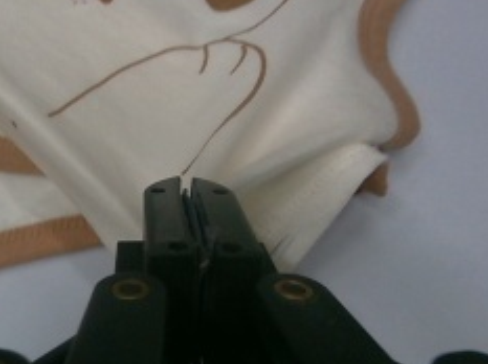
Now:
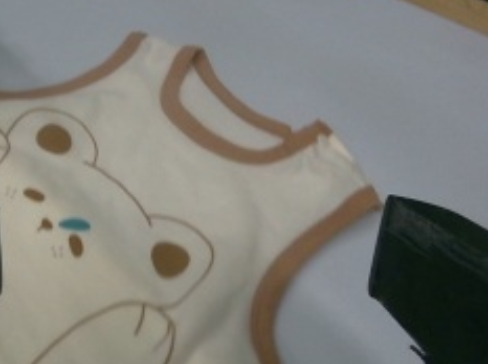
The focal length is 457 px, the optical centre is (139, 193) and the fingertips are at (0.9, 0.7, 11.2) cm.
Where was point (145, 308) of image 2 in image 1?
[208, 48]
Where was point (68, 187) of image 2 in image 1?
out of view
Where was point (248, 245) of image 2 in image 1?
out of view
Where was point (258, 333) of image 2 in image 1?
[372, 59]
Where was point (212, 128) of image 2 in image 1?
out of view
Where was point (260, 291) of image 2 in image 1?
[366, 13]
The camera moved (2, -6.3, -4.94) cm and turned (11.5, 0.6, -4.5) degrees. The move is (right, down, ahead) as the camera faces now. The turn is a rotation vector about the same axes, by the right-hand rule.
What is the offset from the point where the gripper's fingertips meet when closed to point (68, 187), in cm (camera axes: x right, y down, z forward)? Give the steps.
Match in image 1: out of view, so can't triangulate
Depth ≈ 27.2 cm
Right of the camera = (x - centre x) · depth / focal length = (68 - 139) · 27.2 / 457 = -4.2 cm
Down from the camera = (y - centre y) · depth / focal length = (187 - 193) · 27.2 / 457 = -0.4 cm
Offset = (right, down, depth) - fingertips = (-4.2, -0.4, 27.2) - (0.9, 0.7, 11.2) = (-5.1, -1.1, 16.0) cm
Would closing now pinch that exact spot? no
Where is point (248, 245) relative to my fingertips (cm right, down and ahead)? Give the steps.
Match in image 1: out of view, so can't triangulate
Depth ≈ 24.2 cm
Right of the camera = (x - centre x) · depth / focal length = (248 - 139) · 24.2 / 457 = 5.8 cm
Down from the camera = (y - centre y) · depth / focal length = (245 - 193) · 24.2 / 457 = 2.8 cm
Offset = (right, down, depth) - fingertips = (5.8, 2.8, 24.2) - (0.9, 0.7, 11.2) = (4.9, 2.1, 13.0) cm
Would closing now pinch that exact spot? no
